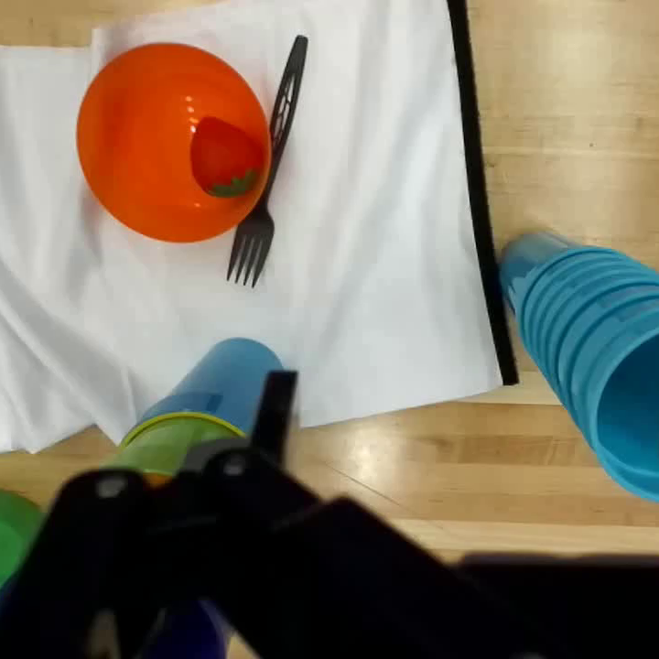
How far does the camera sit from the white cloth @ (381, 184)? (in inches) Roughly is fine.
18 inches
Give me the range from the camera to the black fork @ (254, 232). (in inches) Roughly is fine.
18 inches
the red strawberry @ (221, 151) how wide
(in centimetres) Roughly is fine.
4 centimetres
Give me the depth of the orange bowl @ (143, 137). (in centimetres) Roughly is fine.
44 centimetres
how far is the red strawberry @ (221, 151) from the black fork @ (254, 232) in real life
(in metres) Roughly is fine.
0.07 metres
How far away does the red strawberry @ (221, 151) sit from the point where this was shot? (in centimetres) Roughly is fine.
41 centimetres
